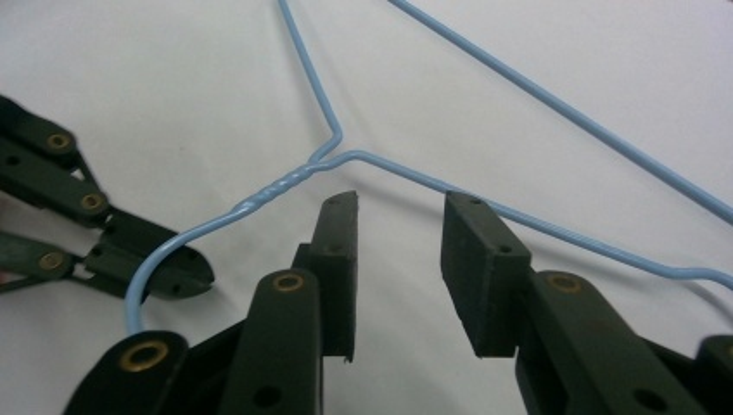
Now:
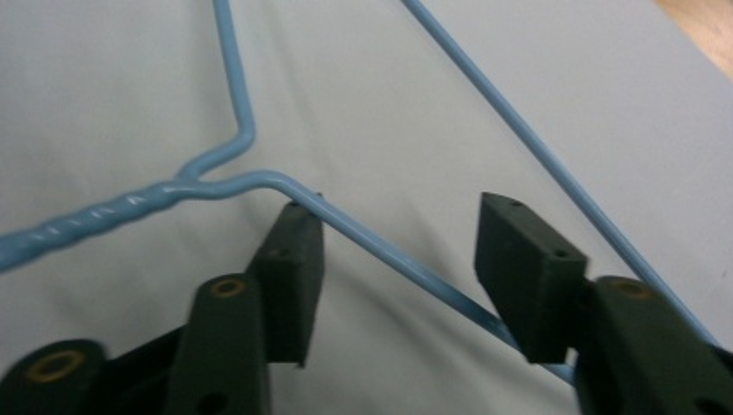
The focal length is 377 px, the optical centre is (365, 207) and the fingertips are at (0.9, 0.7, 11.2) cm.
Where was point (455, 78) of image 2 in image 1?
[471, 62]
